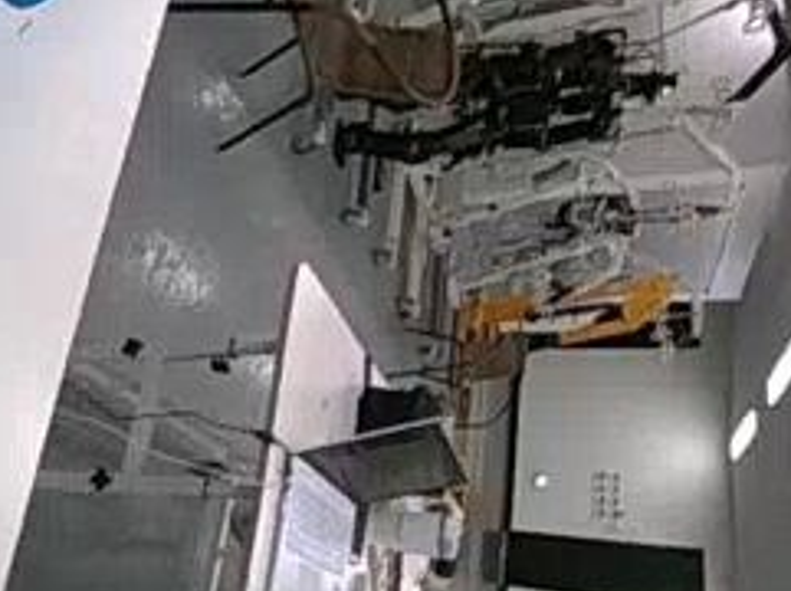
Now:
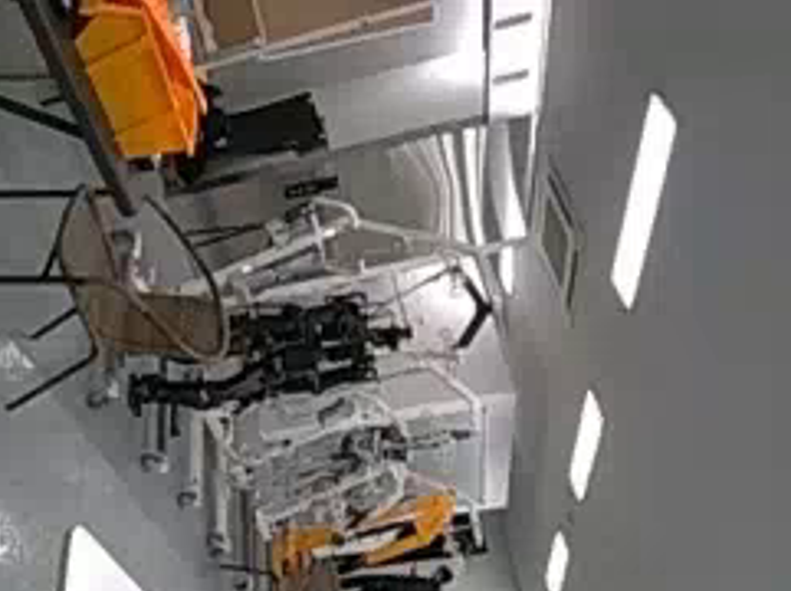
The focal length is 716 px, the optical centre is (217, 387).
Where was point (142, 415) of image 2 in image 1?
[346, 166]
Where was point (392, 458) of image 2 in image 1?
[615, 231]
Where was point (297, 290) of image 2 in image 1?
[533, 26]
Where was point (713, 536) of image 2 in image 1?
out of view
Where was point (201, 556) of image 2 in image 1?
[388, 316]
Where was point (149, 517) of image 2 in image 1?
[344, 271]
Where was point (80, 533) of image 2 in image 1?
[304, 269]
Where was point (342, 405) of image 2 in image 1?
[565, 168]
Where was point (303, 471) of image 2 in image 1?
[507, 238]
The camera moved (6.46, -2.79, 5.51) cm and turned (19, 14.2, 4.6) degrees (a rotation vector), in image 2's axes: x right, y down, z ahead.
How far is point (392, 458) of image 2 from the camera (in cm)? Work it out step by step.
In image 1: (615, 231)
Lens distortion: small
With the camera's turn undone = (615, 231) rotated by (-19, -14.2, -4.6) degrees = (398, 454)
Shift in x = 398 - 392 = 6 px, too small to triangulate
Depth ~ 412.6 cm
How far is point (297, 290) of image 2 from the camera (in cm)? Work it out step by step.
In image 1: (533, 26)
Lens distortion: small
With the camera's turn undone = (533, 26) rotated by (-19, -14.2, -4.6) degrees = (301, 290)
Shift in x = 301 - 297 = 4 px, too small to triangulate
Depth ~ 470.7 cm
